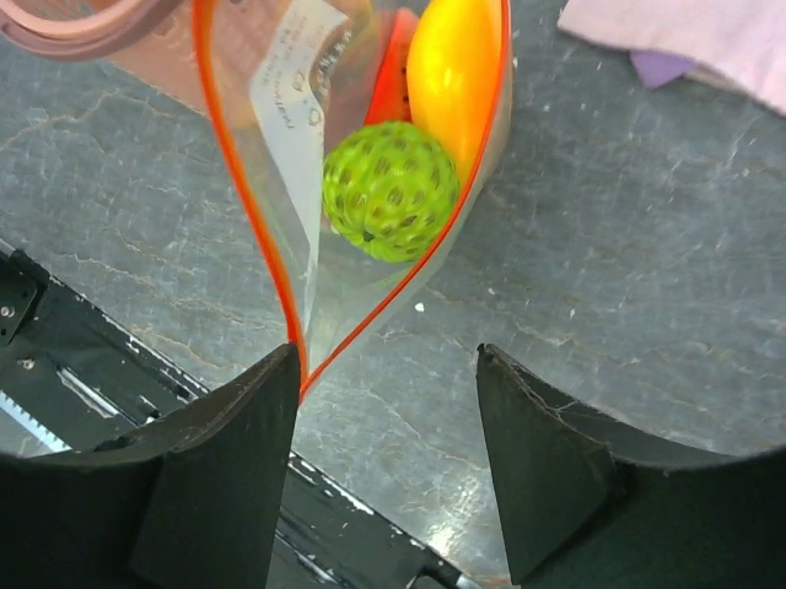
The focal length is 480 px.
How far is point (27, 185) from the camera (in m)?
0.45
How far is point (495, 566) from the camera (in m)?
0.34
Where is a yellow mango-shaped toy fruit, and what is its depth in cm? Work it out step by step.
Position in the image: (457, 42)
Opposite edges: (408, 89), (494, 93)
Size in pixels = √((494 - 408)² + (93 - 89)²) = 86 px
Actual size ≈ 4.8 cm
Depth = focal length · actual size / size in pixels = 480 · 4.8 / 86 = 26.8 cm
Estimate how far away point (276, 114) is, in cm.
17.8
